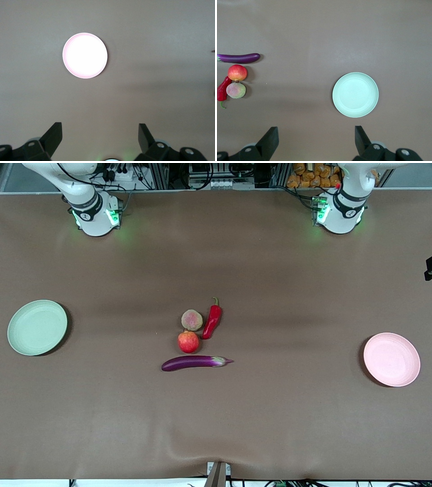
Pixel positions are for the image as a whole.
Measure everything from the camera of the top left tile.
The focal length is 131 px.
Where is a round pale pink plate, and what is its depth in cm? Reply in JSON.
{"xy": [85, 55], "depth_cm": 58.7}
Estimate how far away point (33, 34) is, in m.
0.579
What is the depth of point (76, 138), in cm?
68.7
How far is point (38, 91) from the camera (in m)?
0.637
